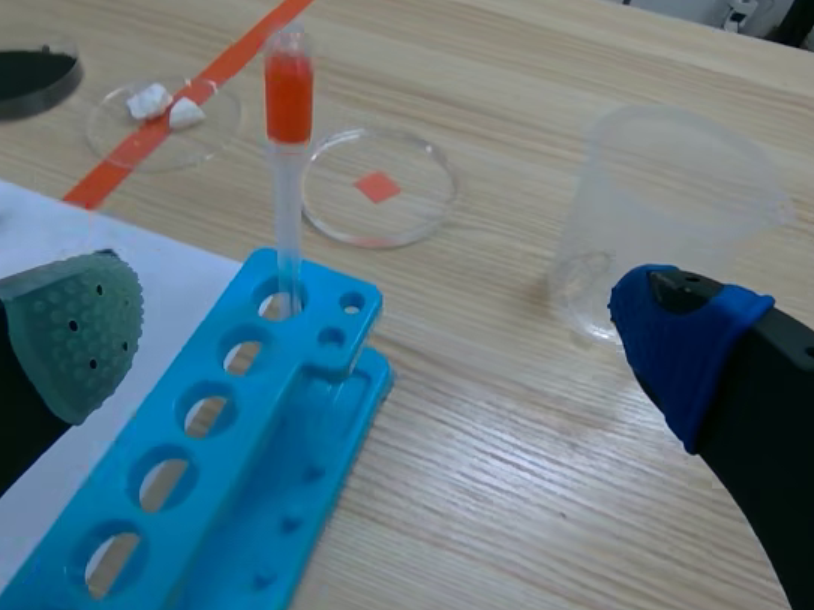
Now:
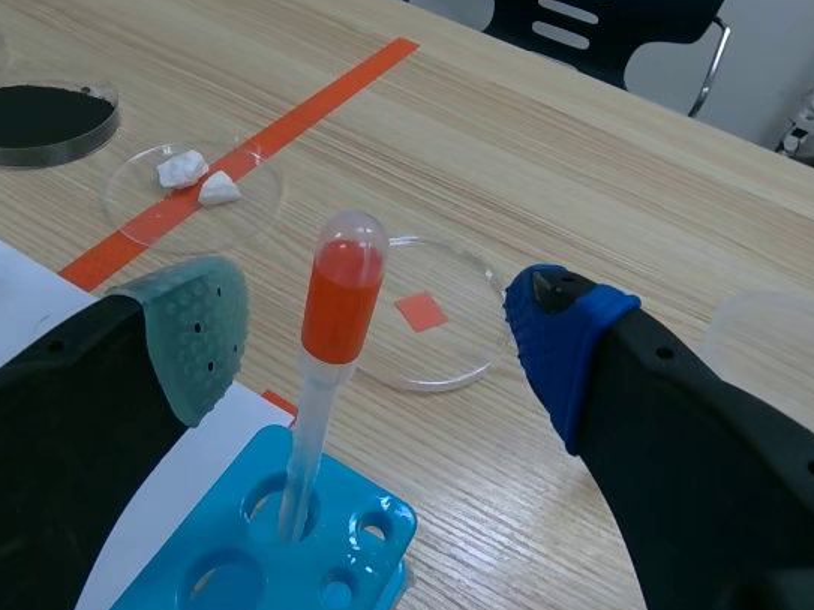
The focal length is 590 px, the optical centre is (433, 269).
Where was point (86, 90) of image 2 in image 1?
[46, 48]
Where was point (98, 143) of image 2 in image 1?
[68, 91]
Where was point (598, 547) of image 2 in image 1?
[545, 339]
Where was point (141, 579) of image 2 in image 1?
[185, 349]
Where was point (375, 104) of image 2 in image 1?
[312, 25]
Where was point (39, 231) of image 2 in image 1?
[35, 169]
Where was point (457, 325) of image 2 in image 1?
[410, 194]
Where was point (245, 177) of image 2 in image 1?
[206, 102]
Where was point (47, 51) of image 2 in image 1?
out of view
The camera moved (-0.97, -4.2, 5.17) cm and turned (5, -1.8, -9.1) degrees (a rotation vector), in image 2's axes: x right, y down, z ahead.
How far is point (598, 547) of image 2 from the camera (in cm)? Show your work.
In image 1: (545, 339)
Lens distortion: small
With the camera's turn undone = (545, 339) rotated by (-5, 1.8, 9.1) degrees = (549, 411)
Parallax in y = 411 - 547 = -136 px
Pixels from centre = 411 - 269 = 142 px
Depth = (focal length * move down - pixels from centre * move ahead) / parallax = (590 * (-4.2) - 142 * 5.17) / (-136) = (-2478 - 734.14) / (-136) = -3212.14 / (-136) = 23.6 cm
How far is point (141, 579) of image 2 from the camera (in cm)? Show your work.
In image 1: (185, 349)
Lens distortion: small
With the camera's turn undone = (185, 349) rotated by (-5, 1.8, 9.1) degrees = (190, 361)
Parallax in y = 361 - 579 = -218 px
Pixels from centre = 361 - 269 = 92 px
Depth = (focal length * move down - pixels from centre * move ahead) / parallax = (590 * (-4.2) - 92 * 5.17) / (-218) = (-2478 - 475.64) / (-218) = -2953.64 / (-218) = 13.5 cm
